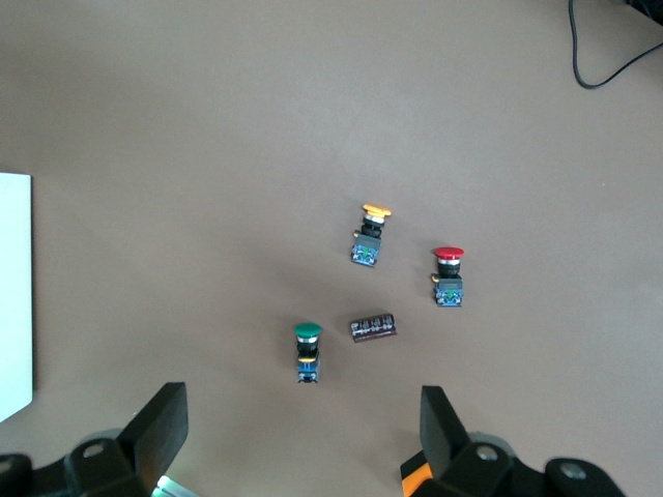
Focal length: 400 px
Query: Estimate the distance that separates the surface at (x=36, y=171) and the surface at (x=285, y=390). I need it in centimetres. Number only.
Result: 48.6
Query: Estimate the distance that separates the surface at (x=631, y=96) and the surface at (x=24, y=389). I need it in centimetres. Number only.
Result: 95.9
Query: Estimate the distance that separates the surface at (x=493, y=54) and the surface at (x=372, y=377). I need it in centimetres. Number only.
Result: 47.7
Query: Compared with the surface at (x=24, y=389), is the surface at (x=437, y=425) closer to the camera?
Result: yes
Query: Need depth of the surface at (x=372, y=377) from the camera. I need it in centimetres. Number only.
Result: 59.3
Query: Depth to the surface at (x=285, y=390), please. I need it in centimetres. Number only.
Result: 60.3
Query: I want to know how far the surface at (x=36, y=171) is from the camera. I need it in centimetres. Number only.
Result: 57.7
